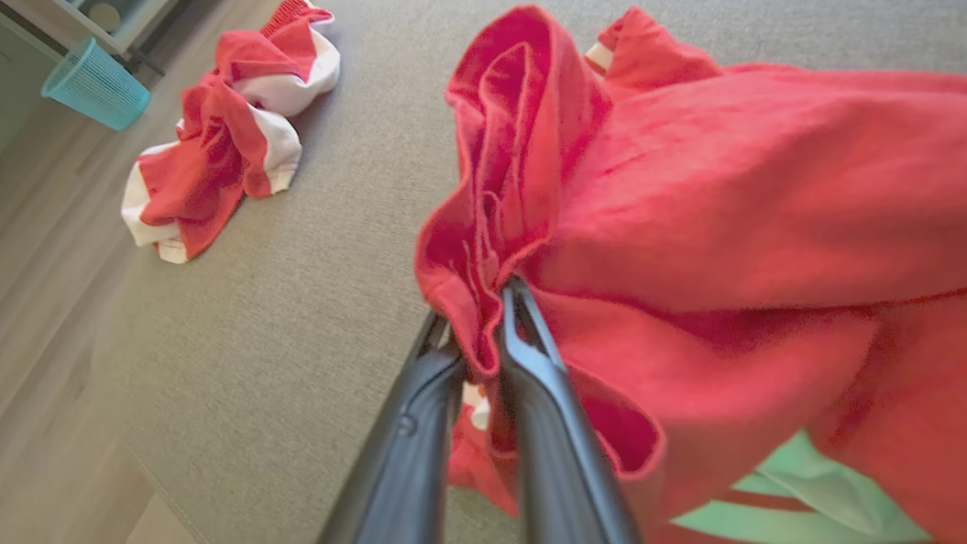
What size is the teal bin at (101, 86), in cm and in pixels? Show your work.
Physical span ~ 21.4 cm
Edge pixels: (77, 111), (121, 66)
Apparent span = sqrt((121 - 77)**2 + (111 - 66)**2) = 63 px
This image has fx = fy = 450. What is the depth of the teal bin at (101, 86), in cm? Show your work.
Depth = focal length * physical span / apparent span = 450 * 21.4 / 63 = 152.9 cm
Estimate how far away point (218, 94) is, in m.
0.28
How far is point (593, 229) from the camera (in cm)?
11.0
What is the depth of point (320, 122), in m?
0.32
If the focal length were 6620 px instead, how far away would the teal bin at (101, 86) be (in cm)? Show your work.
Depth = focal length * physical span / apparent span = 6620 * 21.4 / 63 = 2248.7 cm
